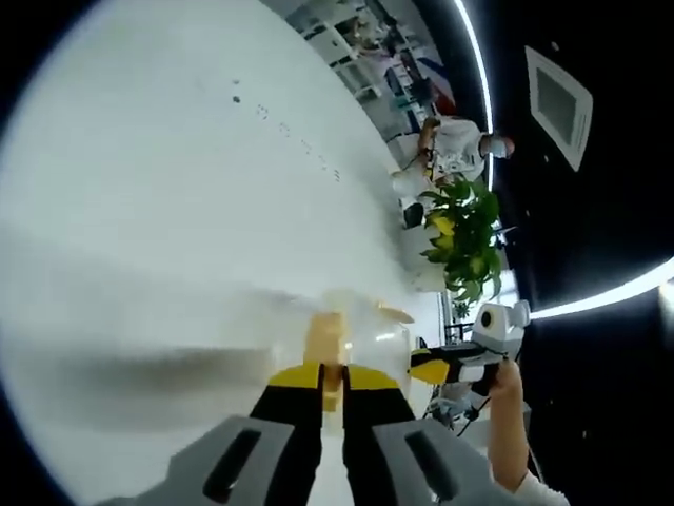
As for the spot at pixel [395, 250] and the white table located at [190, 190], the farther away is the spot at pixel [395, 250].
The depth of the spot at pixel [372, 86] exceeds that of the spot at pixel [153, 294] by 200.4 cm.
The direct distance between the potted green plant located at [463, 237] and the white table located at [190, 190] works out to 53.8 cm.
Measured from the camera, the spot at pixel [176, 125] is 11.9 cm away.
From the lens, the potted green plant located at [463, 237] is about 46.9 cm away.
